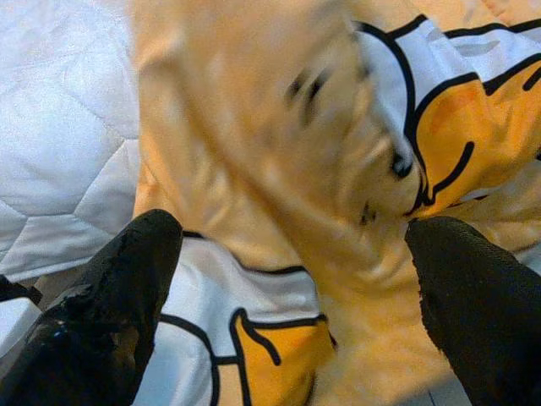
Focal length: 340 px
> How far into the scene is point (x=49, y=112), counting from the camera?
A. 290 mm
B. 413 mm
A. 290 mm
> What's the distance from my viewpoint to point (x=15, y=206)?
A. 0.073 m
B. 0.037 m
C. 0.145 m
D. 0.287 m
D. 0.287 m
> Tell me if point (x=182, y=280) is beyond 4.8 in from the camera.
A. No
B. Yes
B. Yes
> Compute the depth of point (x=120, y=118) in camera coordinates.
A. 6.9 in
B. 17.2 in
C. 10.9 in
C. 10.9 in
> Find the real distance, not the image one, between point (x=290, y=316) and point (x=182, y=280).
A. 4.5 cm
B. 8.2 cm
B. 8.2 cm
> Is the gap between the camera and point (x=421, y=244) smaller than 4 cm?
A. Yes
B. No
B. No
